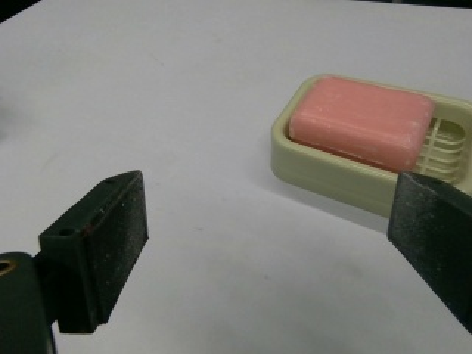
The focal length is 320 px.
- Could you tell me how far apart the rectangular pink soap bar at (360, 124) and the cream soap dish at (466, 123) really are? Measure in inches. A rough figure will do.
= 3
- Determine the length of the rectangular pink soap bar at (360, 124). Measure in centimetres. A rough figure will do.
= 7
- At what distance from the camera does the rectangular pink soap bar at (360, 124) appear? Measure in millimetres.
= 186
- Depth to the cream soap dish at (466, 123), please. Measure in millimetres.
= 202
